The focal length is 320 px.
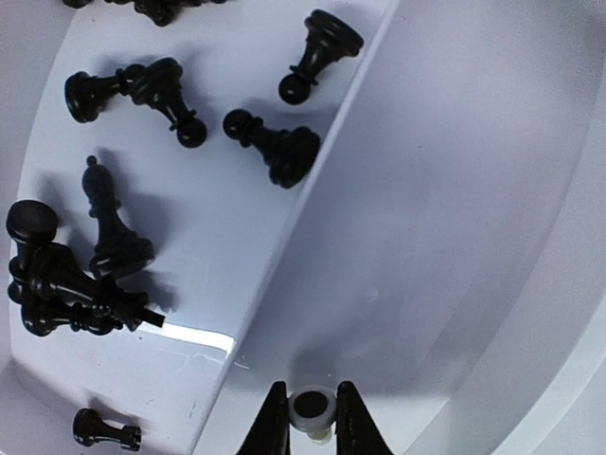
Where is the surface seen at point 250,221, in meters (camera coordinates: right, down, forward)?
(-0.016, -0.001, 0.086)

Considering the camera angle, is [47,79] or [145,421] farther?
[145,421]

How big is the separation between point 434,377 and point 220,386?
0.241ft

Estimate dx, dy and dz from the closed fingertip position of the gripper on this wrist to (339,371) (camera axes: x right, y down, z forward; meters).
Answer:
(0.009, -0.008, 0.004)

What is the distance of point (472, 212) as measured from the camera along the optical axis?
8.6cm

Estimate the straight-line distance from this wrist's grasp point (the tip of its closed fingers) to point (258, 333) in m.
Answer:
0.03

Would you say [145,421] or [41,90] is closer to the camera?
[41,90]

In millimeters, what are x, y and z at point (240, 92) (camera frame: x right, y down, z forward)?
(-18, -35, 79)

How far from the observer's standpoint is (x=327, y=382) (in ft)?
0.32

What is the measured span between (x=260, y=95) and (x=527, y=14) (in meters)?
0.09

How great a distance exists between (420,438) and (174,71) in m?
0.15

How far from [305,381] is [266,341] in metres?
0.02

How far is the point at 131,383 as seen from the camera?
3.89 inches

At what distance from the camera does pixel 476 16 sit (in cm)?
7.4

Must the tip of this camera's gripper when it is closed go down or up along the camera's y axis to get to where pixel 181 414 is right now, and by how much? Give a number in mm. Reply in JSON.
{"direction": "down", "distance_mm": 17}

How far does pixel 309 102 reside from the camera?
0.260 ft

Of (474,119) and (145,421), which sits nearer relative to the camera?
(474,119)

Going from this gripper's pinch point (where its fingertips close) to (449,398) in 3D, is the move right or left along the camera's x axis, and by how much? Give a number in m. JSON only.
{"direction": "right", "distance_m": 0.050}

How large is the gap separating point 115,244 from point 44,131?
0.177 feet

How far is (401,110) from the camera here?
3.18 inches

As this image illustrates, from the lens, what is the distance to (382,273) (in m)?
0.09

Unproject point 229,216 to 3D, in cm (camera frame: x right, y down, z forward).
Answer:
(-2.1, -0.2, 8.6)

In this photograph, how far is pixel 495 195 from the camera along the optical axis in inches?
3.34

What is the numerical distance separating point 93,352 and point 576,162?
0.615ft

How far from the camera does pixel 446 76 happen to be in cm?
7.9
